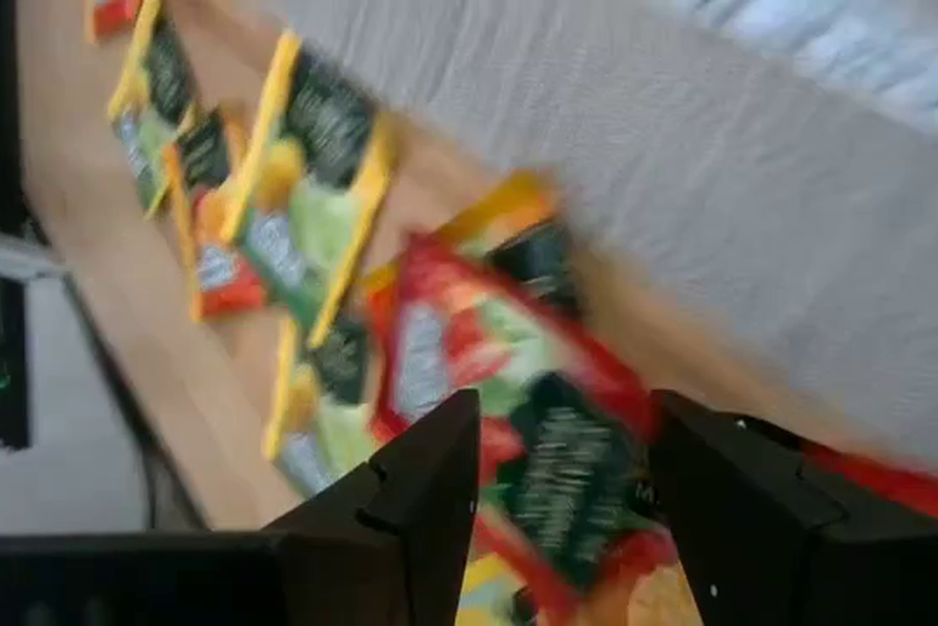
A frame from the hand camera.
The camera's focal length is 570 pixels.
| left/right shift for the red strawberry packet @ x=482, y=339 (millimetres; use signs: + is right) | -19 |
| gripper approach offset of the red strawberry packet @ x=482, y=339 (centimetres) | 2 |
